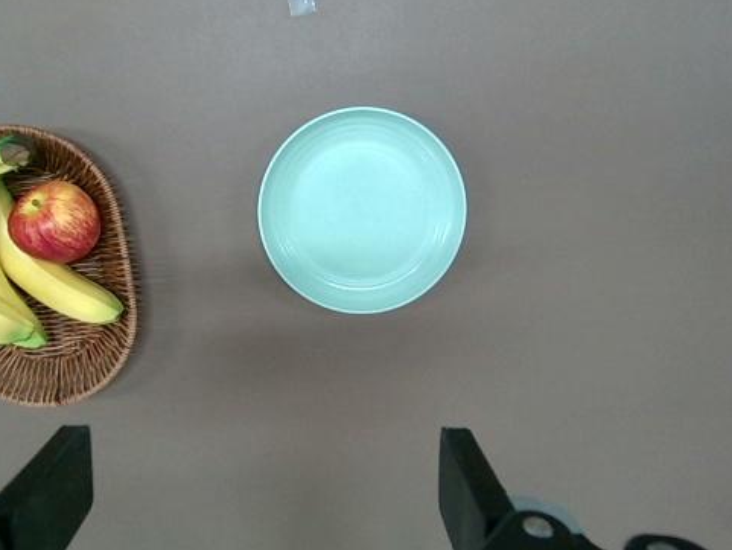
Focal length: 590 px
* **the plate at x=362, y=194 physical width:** 7.8 inches.
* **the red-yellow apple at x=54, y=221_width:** 3.1 inches.
